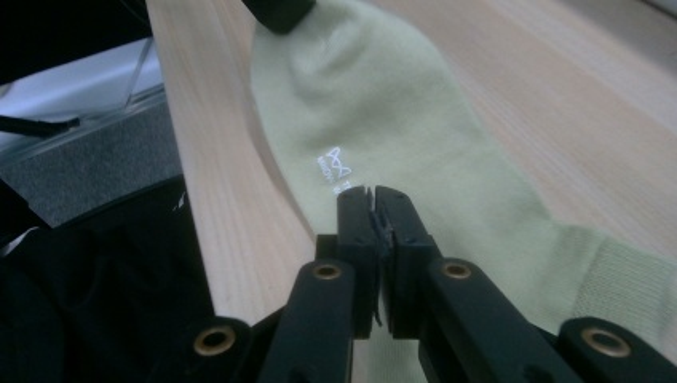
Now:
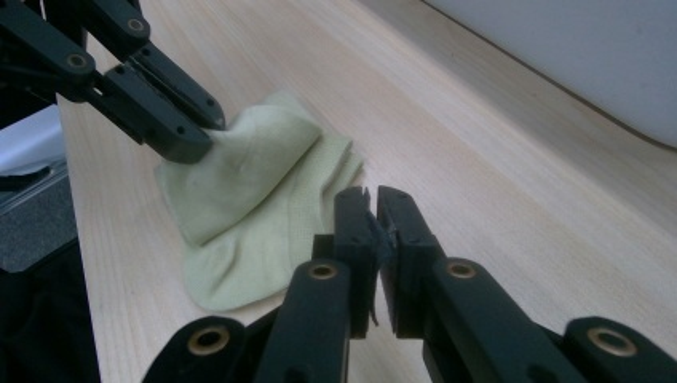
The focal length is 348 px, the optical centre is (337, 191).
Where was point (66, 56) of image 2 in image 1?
moved
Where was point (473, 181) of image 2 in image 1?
out of view
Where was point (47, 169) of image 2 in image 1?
[76, 120]
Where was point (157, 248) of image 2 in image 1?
[298, 237]
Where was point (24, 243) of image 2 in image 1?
[44, 191]
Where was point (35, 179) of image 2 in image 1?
[64, 128]
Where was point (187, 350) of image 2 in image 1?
on the gripper
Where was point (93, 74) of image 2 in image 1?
moved
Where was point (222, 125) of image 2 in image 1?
moved
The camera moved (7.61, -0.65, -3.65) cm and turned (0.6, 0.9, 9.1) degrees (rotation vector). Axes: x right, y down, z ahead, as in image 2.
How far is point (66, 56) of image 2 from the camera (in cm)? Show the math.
In image 1: it moved, so can't triangulate
Estimated depth: about 11.3 cm
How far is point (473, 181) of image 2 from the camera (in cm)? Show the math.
In image 1: out of view, so can't triangulate
Estimated depth: about 15.7 cm
